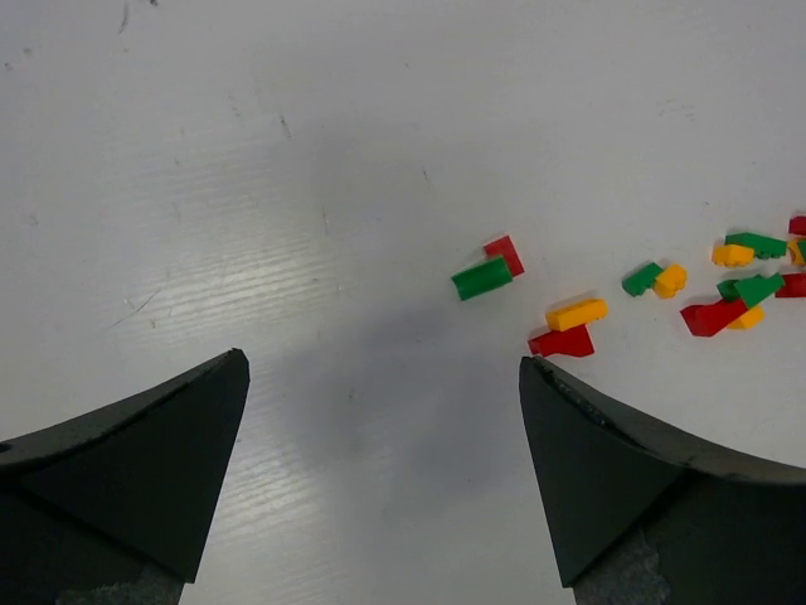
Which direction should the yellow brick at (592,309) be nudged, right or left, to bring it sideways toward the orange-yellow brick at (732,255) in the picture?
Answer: right
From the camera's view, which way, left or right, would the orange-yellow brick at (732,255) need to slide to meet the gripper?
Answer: left
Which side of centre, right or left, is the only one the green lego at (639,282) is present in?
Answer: right
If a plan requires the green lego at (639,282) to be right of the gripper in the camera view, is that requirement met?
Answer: yes
